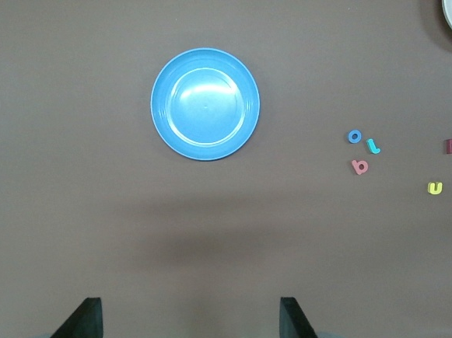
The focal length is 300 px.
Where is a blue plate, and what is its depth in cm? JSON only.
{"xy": [205, 101], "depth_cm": 56.2}
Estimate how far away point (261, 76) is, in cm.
55.7
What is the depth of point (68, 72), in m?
0.558
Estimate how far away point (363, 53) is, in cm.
54.6
